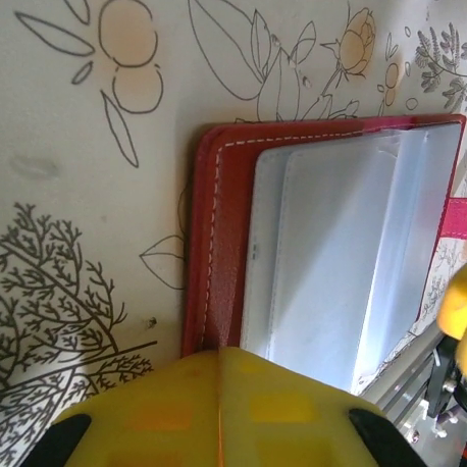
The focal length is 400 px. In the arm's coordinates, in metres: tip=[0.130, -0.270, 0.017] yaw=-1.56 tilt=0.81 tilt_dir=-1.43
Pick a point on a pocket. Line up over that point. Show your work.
Pocket: at (320, 252)
Going straight down, the gripper lands at: (205, 359)
Error right in the picture ≈ 0.036 m
Error up in the picture ≈ 0.020 m
Picture right, in the arm's axes = (cos(yaw), sin(yaw)) = (cos(-1.56), sin(-1.56)) = (0.011, -1.000)
Picture up, in the arm's axes = (-sin(yaw), cos(yaw)) = (1.000, 0.011)
Move = error right · picture right + error up · picture up = 0.036 · (0.011, -1.000) + 0.020 · (1.000, 0.011) = (0.020, -0.036) m
New position = tip + move = (0.130, -0.270) + (0.020, -0.036) = (0.150, -0.306) m
Distance to move = √(0.020² + (-0.036)²) = 0.041 m
Lined up before moving (within 0.02 m)? 0.041 ≥ 0.02, so no
